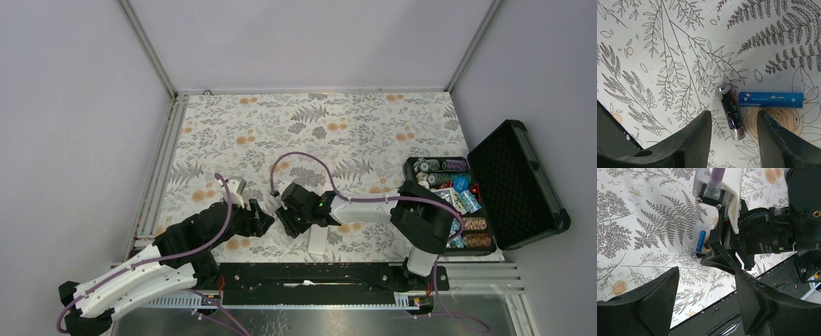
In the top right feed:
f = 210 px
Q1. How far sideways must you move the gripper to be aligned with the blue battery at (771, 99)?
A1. From here, 24 millimetres to the right.

